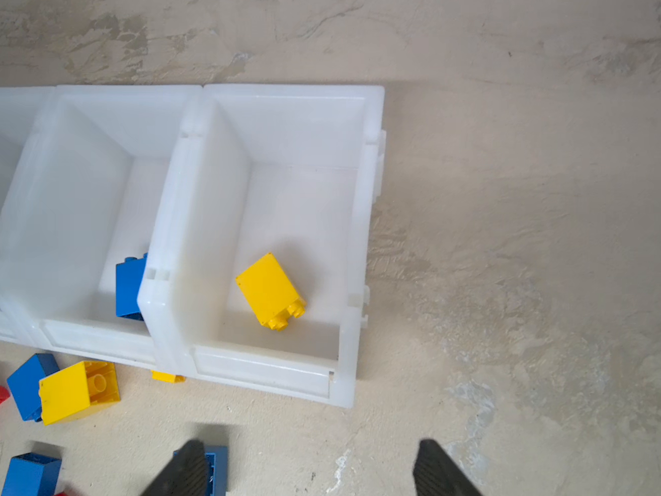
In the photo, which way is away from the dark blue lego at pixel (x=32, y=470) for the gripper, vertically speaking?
Up.
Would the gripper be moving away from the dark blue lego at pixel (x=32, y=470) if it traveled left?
No.
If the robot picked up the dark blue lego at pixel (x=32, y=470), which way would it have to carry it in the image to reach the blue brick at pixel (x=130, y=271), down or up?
Up.
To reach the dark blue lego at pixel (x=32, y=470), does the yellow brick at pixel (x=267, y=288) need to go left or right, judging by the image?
Left.
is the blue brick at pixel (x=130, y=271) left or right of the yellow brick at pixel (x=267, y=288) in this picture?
Left.
